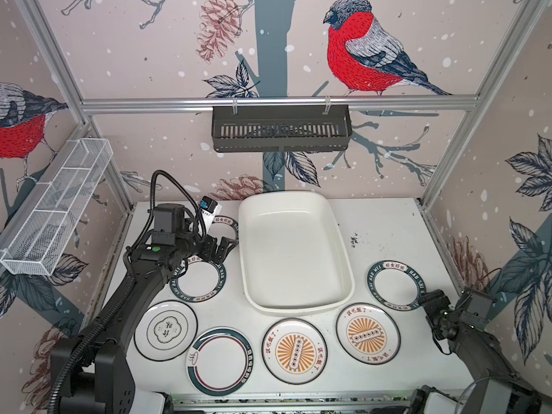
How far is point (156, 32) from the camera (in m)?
0.823
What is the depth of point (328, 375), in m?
0.817
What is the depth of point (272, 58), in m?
0.879
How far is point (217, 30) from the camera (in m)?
0.827
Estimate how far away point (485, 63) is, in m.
0.872
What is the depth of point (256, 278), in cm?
100.6
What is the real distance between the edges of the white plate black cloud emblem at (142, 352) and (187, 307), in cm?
17.1
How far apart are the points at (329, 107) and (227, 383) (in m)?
0.818
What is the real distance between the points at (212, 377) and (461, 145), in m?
1.064
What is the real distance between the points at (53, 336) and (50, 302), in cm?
9.1
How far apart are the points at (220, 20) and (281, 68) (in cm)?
20.3
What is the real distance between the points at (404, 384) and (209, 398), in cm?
50.7
